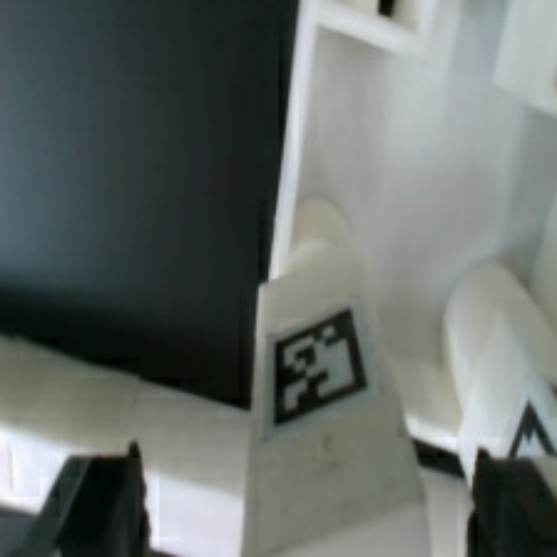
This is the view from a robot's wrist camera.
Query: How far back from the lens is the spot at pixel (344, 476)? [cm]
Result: 7 centimetres.
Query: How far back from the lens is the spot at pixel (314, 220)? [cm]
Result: 14 centimetres.
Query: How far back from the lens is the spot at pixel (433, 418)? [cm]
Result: 14 centimetres.
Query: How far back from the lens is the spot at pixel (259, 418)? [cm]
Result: 8 centimetres.
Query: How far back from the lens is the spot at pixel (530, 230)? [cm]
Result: 15 centimetres.
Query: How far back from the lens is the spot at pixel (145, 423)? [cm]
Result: 16 centimetres.
